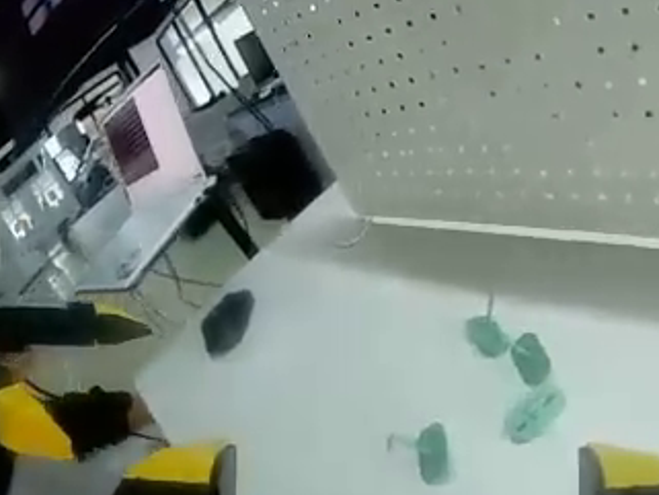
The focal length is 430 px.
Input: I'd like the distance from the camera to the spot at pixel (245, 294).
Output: 0.568m.
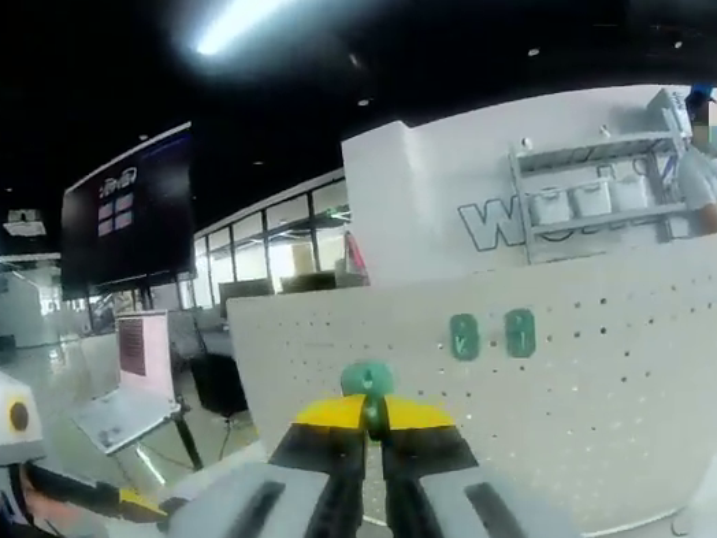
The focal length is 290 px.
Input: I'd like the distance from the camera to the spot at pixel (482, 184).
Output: 2.472m.
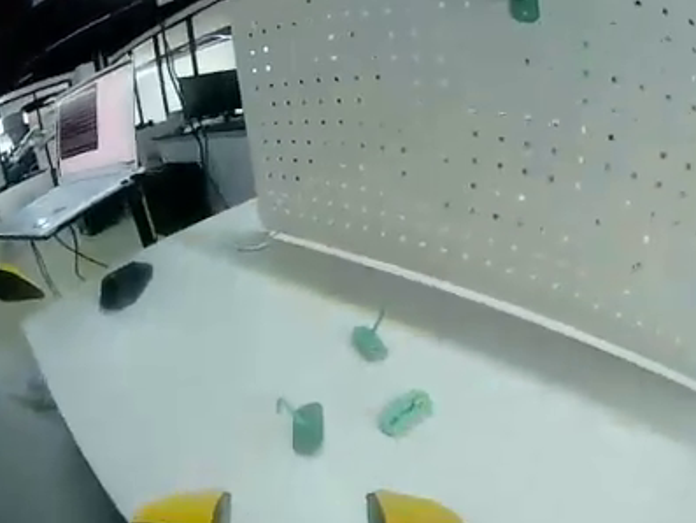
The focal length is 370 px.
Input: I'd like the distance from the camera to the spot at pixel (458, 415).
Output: 0.261m.
